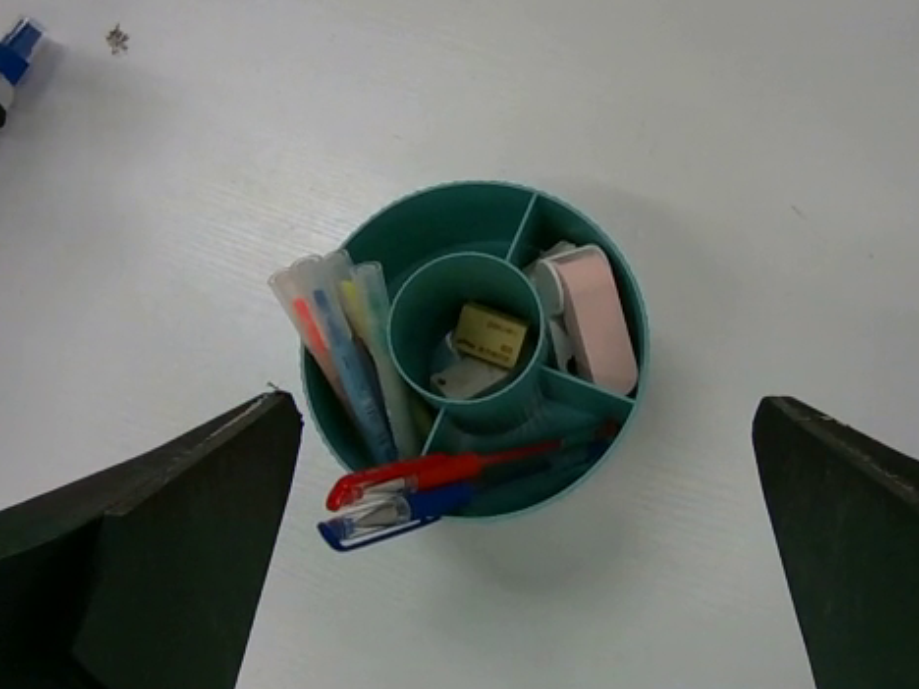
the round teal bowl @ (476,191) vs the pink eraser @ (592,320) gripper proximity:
the pink eraser
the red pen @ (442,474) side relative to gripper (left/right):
left
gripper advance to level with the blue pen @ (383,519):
45 mm
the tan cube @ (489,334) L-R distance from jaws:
left: 16 mm
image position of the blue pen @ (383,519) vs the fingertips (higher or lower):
lower
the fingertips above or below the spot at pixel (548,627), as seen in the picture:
above
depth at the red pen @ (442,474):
306 mm
